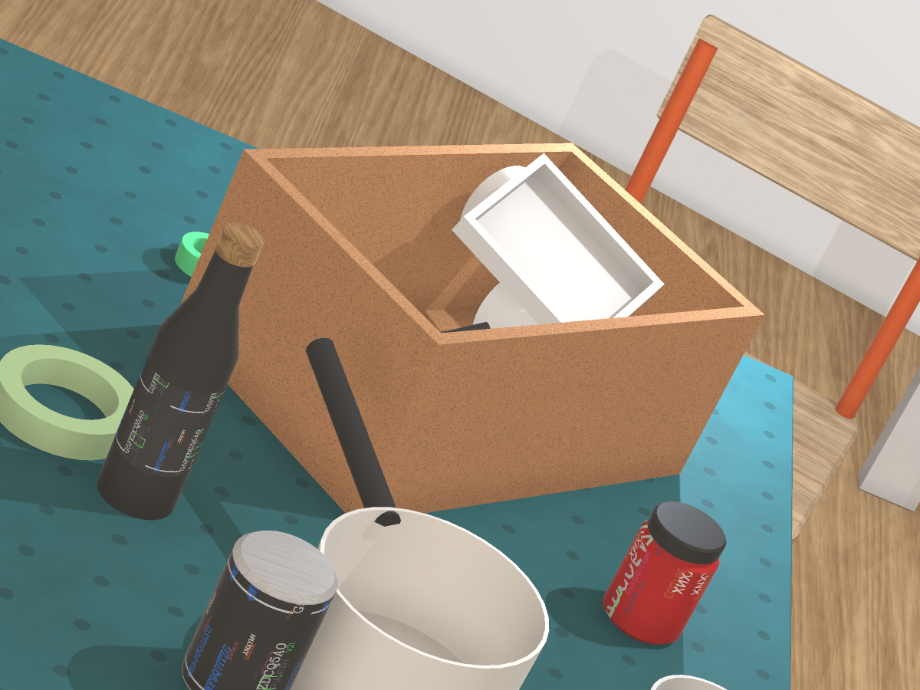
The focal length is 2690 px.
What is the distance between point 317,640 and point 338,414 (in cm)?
21.3

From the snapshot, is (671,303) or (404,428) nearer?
(404,428)

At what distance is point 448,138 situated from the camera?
493.9cm

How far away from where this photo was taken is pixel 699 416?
2.280m

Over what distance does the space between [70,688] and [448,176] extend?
0.684 meters

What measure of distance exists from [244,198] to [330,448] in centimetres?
21.4

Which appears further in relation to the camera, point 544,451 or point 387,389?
point 544,451

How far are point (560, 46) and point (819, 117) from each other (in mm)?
1707

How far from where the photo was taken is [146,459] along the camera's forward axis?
192.2cm

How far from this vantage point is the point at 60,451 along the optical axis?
1.971m

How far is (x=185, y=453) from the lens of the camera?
1.926 m

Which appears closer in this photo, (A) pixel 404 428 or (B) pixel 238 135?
(A) pixel 404 428

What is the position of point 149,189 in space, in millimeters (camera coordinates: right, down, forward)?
(-273, -137, 2372)

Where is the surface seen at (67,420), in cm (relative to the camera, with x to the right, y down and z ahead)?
(-28.8, 5.5, 197.1)

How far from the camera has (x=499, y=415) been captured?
2.086 m

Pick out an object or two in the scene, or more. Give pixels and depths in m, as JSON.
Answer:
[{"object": "jar", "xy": [665, 573], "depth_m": 2.036}, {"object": "can", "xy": [261, 615], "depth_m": 1.751}]

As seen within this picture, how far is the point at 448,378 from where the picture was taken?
201.1 centimetres

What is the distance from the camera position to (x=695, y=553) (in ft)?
6.656
